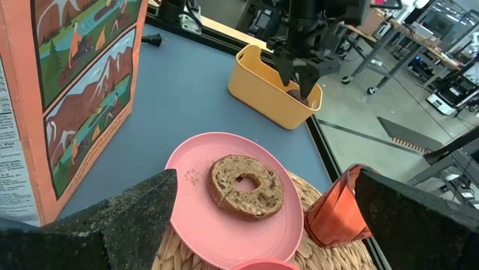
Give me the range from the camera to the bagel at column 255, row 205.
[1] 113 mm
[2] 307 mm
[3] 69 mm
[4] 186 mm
2
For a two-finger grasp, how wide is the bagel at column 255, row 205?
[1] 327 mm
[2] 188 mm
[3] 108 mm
3
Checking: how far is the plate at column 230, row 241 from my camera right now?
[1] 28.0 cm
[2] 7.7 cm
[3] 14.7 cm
1
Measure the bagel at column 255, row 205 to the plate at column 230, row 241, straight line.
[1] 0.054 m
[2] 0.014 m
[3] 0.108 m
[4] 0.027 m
1
